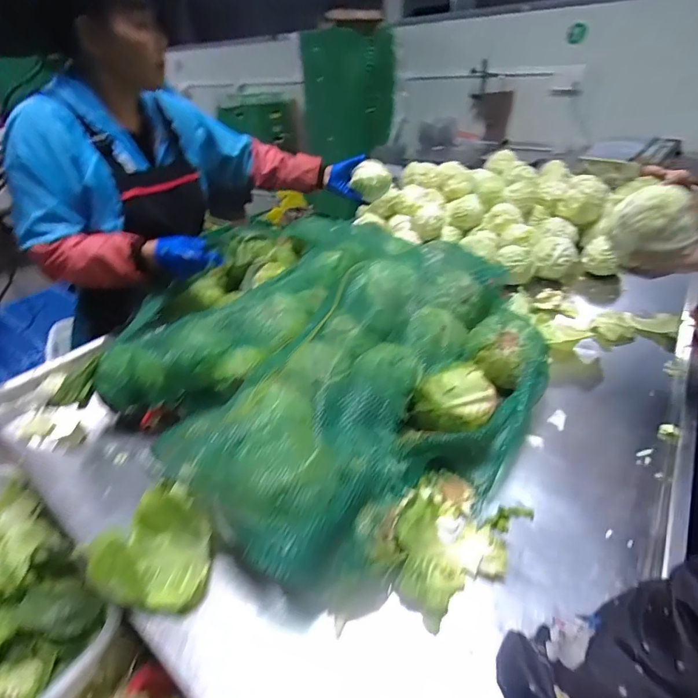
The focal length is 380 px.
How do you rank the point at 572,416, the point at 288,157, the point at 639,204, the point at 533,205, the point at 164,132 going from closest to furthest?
the point at 639,204, the point at 572,416, the point at 164,132, the point at 288,157, the point at 533,205

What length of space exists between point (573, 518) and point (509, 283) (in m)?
0.755

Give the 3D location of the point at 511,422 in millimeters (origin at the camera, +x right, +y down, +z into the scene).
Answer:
(255, 116, 603)

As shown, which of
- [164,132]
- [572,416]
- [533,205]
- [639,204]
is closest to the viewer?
[639,204]

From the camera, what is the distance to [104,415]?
2.551 feet

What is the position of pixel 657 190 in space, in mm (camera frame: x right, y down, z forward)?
(474, -244, 591)

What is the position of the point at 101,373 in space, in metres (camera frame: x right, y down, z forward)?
(-0.461, 0.045, 0.717)

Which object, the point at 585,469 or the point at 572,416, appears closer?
the point at 585,469

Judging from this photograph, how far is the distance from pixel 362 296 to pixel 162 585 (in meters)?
0.552

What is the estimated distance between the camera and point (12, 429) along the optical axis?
2.523 feet

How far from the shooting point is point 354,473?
0.601m

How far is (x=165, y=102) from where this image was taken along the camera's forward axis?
968mm

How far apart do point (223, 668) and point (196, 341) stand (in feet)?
1.636

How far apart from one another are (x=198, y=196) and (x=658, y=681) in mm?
1270

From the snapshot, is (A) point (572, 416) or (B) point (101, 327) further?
(B) point (101, 327)

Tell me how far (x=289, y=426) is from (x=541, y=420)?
463mm

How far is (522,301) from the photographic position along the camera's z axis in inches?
38.18

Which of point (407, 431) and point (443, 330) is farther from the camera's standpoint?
point (443, 330)

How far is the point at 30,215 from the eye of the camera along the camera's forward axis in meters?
0.767

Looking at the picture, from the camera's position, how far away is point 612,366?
0.829 m

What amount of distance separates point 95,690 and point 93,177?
3.239ft

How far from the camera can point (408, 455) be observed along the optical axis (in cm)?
62.8

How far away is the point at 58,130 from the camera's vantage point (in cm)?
78.9
